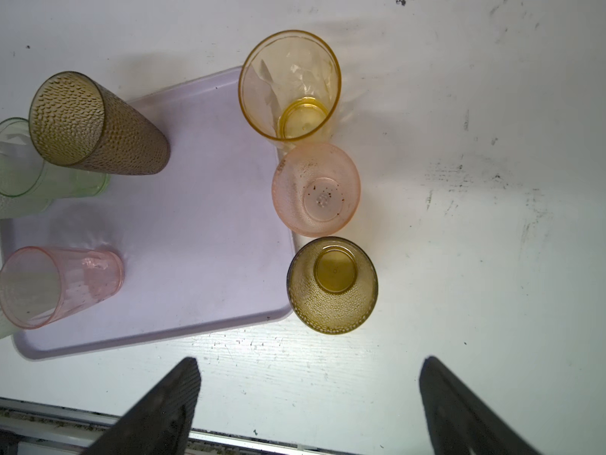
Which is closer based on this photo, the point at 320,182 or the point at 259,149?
the point at 320,182

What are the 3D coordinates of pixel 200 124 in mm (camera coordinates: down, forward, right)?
(-115, 307, -122)

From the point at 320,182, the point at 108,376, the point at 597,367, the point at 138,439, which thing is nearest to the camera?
the point at 138,439

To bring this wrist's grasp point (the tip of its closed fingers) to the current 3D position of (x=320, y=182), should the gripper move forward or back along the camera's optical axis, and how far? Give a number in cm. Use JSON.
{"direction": "forward", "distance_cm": 11.1}

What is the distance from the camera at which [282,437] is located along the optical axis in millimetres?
290

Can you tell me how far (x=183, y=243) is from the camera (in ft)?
1.01

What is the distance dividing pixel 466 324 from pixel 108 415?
17.33 inches

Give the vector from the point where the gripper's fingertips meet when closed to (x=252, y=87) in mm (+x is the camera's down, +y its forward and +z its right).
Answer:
(-161, 123, -44)

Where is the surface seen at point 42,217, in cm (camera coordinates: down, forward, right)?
(-1.2, 34.6, -34.3)

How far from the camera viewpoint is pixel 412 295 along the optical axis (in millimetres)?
266

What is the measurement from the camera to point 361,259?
0.20 meters

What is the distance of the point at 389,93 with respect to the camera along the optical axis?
27.1cm

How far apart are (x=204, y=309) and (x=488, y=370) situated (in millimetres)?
309

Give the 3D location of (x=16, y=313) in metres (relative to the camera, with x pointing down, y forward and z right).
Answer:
(0.080, 0.263, -0.284)

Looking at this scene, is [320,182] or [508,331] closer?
[320,182]

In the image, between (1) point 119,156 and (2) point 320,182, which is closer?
(2) point 320,182

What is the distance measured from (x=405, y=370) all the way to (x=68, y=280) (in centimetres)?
34.8

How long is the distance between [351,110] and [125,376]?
402 mm

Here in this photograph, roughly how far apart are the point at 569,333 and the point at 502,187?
14.6 centimetres

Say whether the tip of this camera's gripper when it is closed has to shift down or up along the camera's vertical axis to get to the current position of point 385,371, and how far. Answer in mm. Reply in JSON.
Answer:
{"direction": "down", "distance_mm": 93}

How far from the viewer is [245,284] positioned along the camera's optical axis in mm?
295

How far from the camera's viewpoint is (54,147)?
24.1cm

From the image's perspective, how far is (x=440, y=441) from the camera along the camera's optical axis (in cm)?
8.1

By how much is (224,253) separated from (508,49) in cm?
36.5

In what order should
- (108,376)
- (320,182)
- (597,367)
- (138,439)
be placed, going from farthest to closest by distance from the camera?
1. (108,376)
2. (597,367)
3. (320,182)
4. (138,439)

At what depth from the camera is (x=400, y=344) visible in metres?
0.27

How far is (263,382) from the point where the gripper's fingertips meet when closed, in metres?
0.23
